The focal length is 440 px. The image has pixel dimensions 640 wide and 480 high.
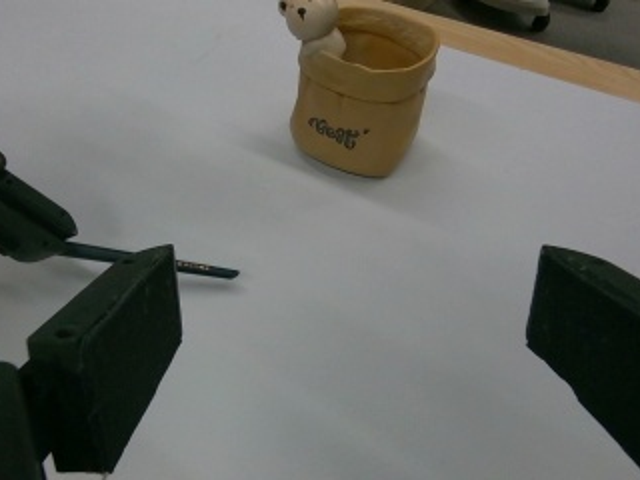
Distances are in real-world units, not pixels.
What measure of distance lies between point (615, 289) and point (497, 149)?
0.244m

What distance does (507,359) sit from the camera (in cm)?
20.6

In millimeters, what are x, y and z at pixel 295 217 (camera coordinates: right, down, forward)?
(-15, -14, 259)

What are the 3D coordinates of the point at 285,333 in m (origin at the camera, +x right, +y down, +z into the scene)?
(-0.017, 0.045, 0.212)

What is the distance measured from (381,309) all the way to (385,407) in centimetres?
4.9

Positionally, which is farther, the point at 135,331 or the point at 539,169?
the point at 539,169

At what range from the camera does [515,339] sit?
0.212 meters

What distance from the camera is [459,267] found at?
0.238 metres

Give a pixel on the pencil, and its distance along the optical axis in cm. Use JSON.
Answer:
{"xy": [195, 267], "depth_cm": 22.5}

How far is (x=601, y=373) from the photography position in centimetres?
8.0

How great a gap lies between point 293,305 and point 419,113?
135 millimetres

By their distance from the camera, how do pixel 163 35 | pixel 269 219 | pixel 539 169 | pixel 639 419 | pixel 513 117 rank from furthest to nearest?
pixel 163 35, pixel 513 117, pixel 539 169, pixel 269 219, pixel 639 419

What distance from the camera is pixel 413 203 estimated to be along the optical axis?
26.7 centimetres

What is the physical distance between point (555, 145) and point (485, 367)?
18.3 cm

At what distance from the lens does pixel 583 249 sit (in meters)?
0.247

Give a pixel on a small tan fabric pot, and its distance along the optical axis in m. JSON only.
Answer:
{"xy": [363, 91], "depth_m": 0.230}

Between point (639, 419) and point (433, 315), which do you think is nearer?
point (639, 419)

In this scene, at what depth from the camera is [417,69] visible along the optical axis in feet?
0.733

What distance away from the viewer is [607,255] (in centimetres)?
24.5
